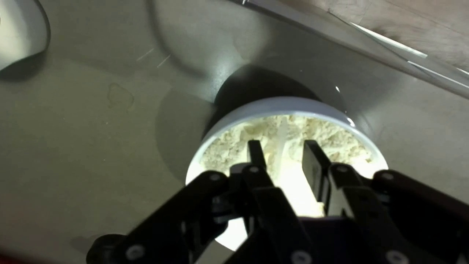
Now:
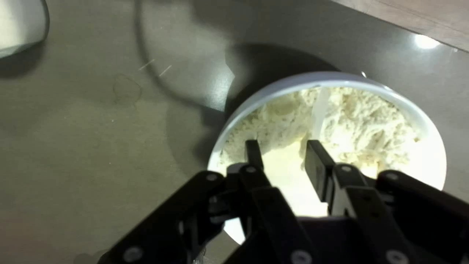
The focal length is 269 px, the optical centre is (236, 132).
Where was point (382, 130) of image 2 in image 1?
[338, 152]
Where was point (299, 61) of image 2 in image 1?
[275, 82]
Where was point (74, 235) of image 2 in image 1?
[70, 221]
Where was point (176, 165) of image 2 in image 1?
[163, 164]
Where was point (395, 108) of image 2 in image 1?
[350, 134]
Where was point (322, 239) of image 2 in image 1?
on the gripper
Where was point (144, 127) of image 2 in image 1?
[135, 130]
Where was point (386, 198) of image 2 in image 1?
on the gripper
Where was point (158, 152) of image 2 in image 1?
[148, 152]
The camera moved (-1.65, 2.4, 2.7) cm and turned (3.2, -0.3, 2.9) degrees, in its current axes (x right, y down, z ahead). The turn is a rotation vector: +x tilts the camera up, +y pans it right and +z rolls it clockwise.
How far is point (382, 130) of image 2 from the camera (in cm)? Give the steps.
In image 1: (338, 152)
Lens distortion: small
Corrected for the turn = (338, 152) rotated by (-3.2, 0.3, -2.9) degrees = (341, 162)
Disparity in x = 341 - 382 = -41 px
Pixels from centre = 341 - 236 = 105 px
Depth = (focal length * move right - pixels from centre * move ahead) / disparity = (269 * (-1.65) - 105 * 2.7) / (-41) = (-443.85 - 283.5) / (-41) = -727.35 / (-41) = 17.7 cm
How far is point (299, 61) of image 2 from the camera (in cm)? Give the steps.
In image 1: (275, 82)
Lens distortion: small
Corrected for the turn = (275, 82) rotated by (-3.2, 0.3, -2.9) degrees = (274, 95)
Disparity in y = 95 - 61 = 34 px
Pixels from centre = 95 - 132 = -37 px
Depth = (focal length * move down - pixels from centre * move ahead) / disparity = (269 * 2.4 - (-37) * 2.7) / 34 = (645.6 - (-99.9)) / 34 = 745.5 / 34 = 21.9 cm
